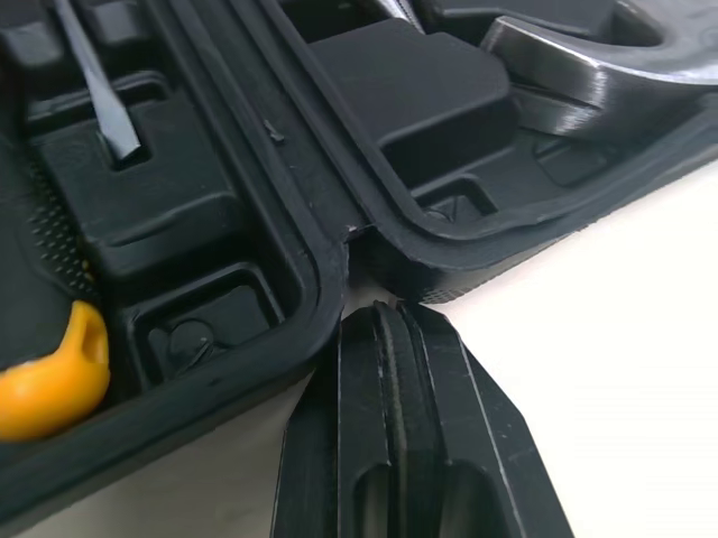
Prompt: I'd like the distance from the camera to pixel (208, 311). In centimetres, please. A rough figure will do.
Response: 9 centimetres

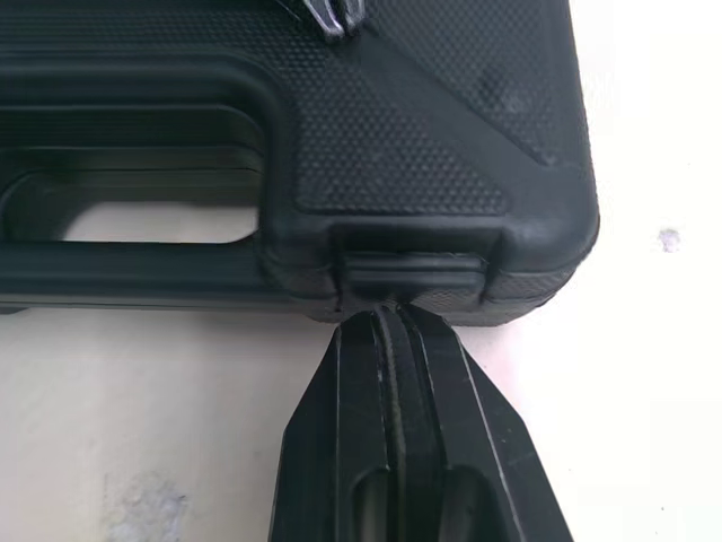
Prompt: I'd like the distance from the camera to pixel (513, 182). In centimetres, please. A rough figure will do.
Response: 8 centimetres

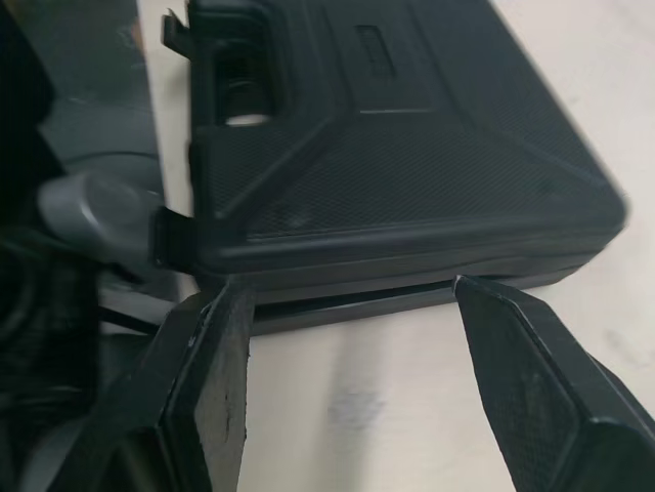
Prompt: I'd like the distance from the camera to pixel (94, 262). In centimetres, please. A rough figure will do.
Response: 38 centimetres

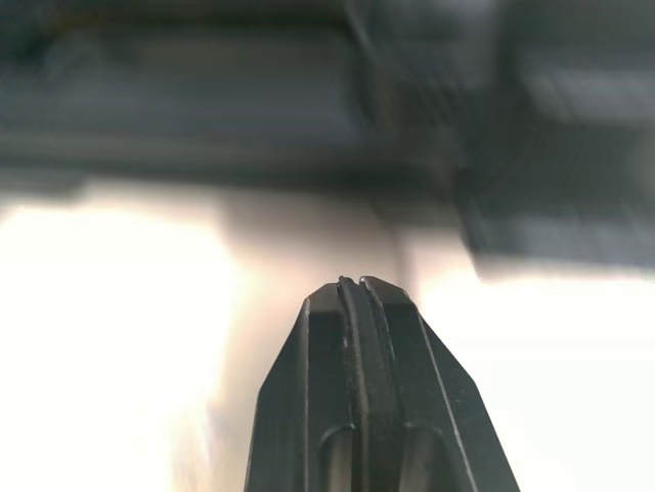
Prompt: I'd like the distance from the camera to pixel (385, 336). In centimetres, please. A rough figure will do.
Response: 7 centimetres

